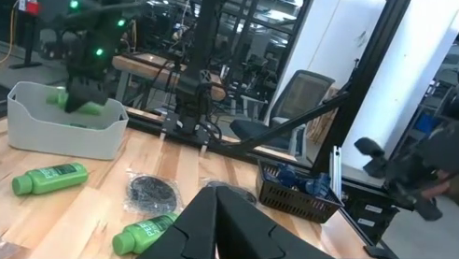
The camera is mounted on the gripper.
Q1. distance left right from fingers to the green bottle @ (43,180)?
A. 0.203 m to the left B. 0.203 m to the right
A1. A

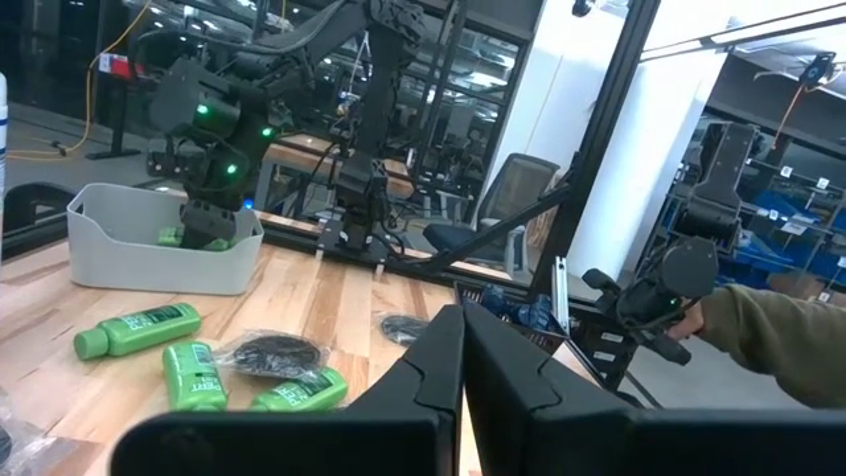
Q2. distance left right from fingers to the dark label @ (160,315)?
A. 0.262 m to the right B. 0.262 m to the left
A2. B

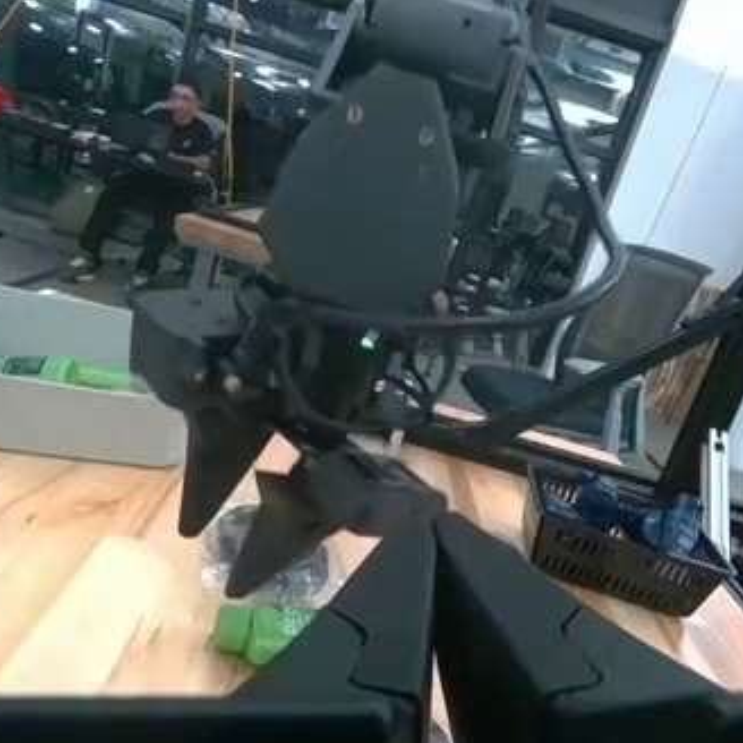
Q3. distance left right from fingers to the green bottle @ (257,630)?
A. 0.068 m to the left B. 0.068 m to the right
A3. A

